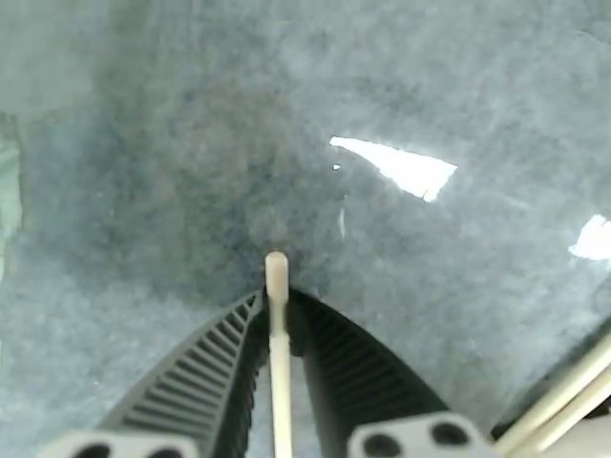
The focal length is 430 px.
Looking through the camera, the grey mat @ [192, 144] is about 0.096 m away.
From the point at [115, 78] to the grey mat @ [192, 144] it is 0.020 m.
The point at [536, 164] lies at roughly 0.107 m from the camera.
